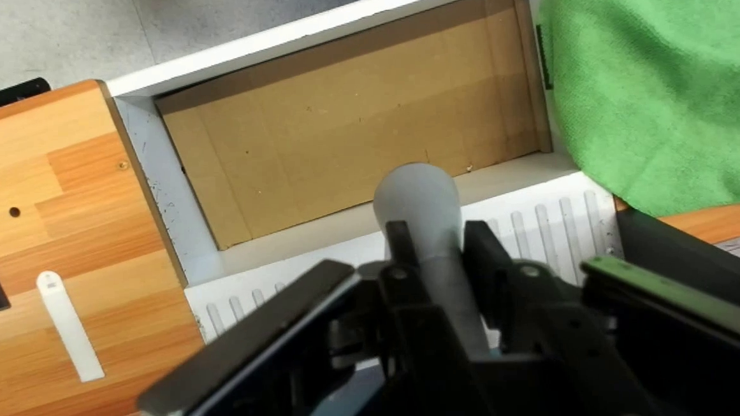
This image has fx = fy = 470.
> Estimate depth: point (609, 76). (Unit: cm) Tell me briefly.
Estimated at 31.9 cm.
> Tell me if point (582, 136) is farther away than point (206, 7). Return a boolean.
False
> Give me the depth of the spout located at (420, 199). (Unit: cm) Tell me briefly.
I'd say 18.1 cm.
> What's the depth to point (143, 196)? (Unit: cm) Tell me briefly.
About 32.7 cm.
> Determine whether point (451, 37) is positioned farther from the camera than point (302, 0). Return a boolean.
False
> is point (681, 167) further away than 71 cm from cam
Return a boolean.
False
